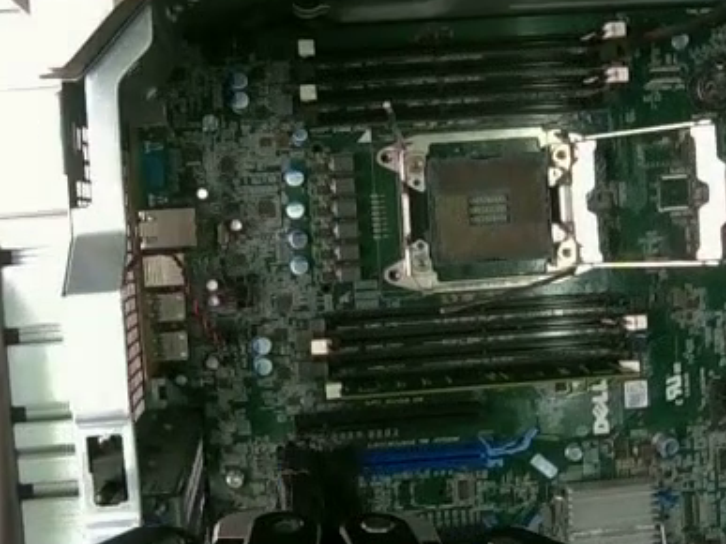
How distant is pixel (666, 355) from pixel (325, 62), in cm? 21.7 cm
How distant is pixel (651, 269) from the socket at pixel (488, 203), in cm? 8.6 cm
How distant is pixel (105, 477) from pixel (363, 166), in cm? 20.0 cm
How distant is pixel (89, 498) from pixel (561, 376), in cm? 23.6 cm
